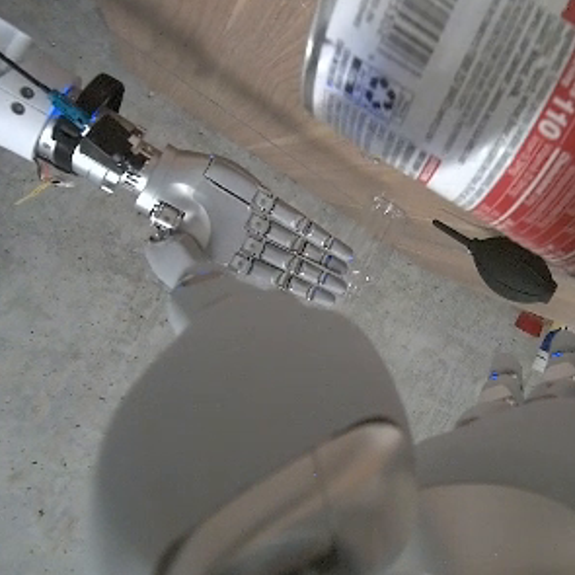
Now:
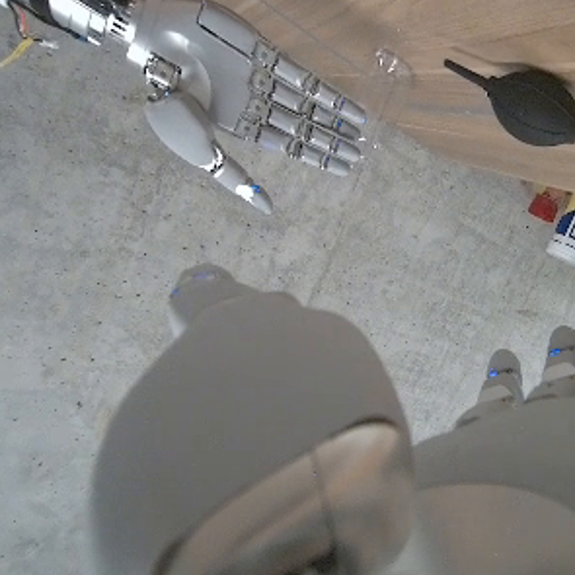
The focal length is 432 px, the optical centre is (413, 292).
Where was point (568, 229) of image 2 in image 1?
[551, 348]
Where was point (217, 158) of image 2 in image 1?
hidden
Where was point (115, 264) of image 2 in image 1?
[105, 366]
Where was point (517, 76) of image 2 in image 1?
[497, 242]
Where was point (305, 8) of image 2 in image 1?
[313, 158]
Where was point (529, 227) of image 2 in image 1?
[515, 340]
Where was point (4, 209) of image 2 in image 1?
[5, 311]
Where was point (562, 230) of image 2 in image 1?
[546, 348]
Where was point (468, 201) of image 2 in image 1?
[457, 314]
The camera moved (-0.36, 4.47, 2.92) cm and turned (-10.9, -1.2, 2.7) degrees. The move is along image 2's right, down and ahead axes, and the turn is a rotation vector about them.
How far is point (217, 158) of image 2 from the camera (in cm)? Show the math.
Same point in image 1: hidden, so can't triangulate
Depth by eye ≈ 38.0 cm
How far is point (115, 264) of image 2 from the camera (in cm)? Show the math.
Same point in image 1: (105, 366)
Lens distortion: small, but non-square pixels can throw off triangulation
Depth by eye ≈ 77.8 cm
